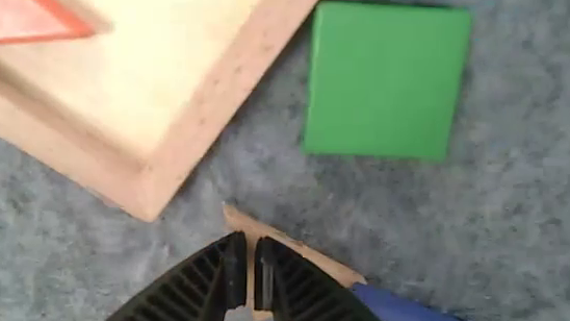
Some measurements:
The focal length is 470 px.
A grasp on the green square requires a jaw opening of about four centimetres.
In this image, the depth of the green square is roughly eleven centimetres.
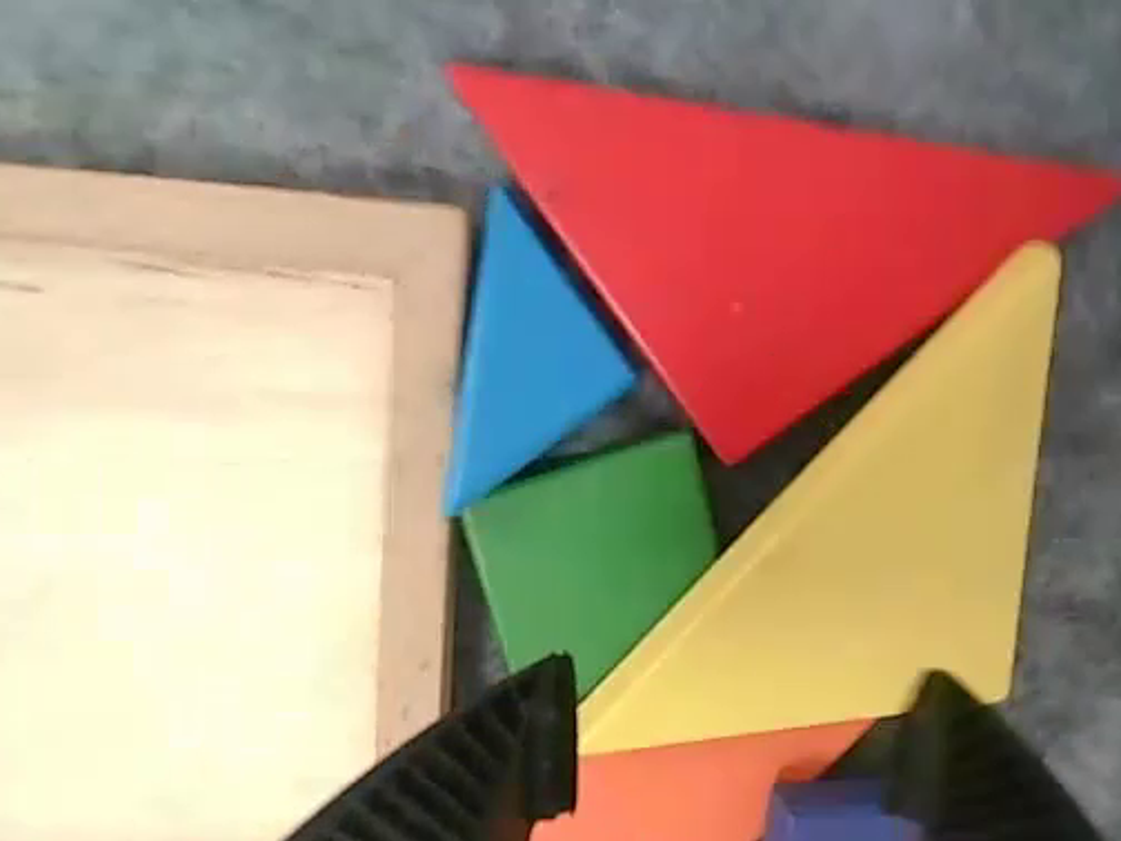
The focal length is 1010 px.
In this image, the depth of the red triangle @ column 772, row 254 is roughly fourteen centimetres.
